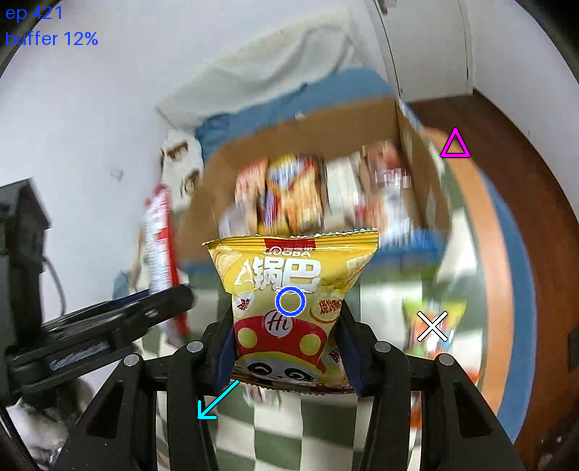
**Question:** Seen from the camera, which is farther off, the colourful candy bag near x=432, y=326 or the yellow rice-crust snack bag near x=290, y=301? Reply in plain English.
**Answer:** The colourful candy bag.

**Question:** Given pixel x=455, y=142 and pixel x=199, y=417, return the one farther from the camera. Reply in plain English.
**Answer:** Pixel x=455, y=142 lies farther out.

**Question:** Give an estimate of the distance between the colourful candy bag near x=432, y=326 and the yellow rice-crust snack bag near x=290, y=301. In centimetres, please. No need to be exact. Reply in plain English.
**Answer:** Roughly 20 cm in a straight line.

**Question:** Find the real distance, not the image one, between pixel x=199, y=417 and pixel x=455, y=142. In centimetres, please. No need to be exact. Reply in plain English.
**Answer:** Just about 172 cm.

